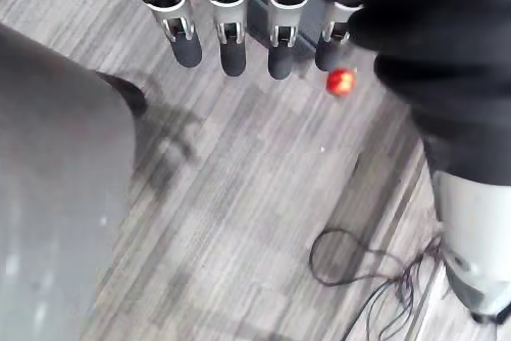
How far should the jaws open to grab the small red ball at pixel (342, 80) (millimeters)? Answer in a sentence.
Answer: The real width of the small red ball at pixel (342, 80) is roughly 67 millimeters.
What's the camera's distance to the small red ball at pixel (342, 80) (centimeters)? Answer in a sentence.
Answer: The estimated depth of the small red ball at pixel (342, 80) from the camera is 73.6 centimeters.
